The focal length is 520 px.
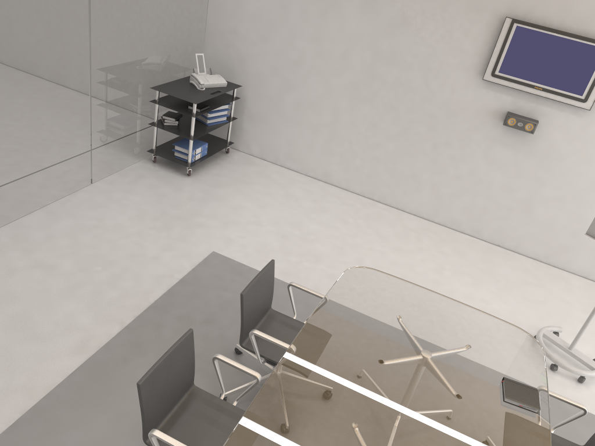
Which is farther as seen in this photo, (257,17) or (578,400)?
(257,17)

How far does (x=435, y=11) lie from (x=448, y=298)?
9.97 feet

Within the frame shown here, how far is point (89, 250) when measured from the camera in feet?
14.0

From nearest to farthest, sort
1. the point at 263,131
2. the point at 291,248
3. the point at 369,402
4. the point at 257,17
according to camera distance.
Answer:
the point at 369,402 → the point at 291,248 → the point at 257,17 → the point at 263,131

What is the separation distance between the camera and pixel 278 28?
18.7 feet

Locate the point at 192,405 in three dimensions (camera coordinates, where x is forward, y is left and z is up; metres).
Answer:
(2.66, 0.54, -0.94)

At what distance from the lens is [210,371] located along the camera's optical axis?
342 centimetres

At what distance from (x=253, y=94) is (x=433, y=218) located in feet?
8.41

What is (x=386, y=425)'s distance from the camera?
7.94 ft

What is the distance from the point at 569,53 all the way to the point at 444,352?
3285 mm

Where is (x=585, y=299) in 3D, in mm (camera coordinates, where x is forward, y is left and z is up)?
(5114, -2863, -764)

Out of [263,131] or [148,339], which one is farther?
[263,131]

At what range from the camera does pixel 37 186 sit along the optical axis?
4493 millimetres

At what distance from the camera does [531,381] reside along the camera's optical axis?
2877mm

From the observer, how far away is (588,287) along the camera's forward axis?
5330 mm

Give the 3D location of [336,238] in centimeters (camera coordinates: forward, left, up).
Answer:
(518, -39, -16)

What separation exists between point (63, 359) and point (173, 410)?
3.57 feet

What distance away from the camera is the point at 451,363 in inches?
113

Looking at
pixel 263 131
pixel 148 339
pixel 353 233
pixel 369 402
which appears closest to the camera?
pixel 369 402

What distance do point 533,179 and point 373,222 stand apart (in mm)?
1685

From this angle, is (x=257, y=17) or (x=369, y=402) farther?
(x=257, y=17)

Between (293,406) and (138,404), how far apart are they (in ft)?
3.88

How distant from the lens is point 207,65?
20.4 feet
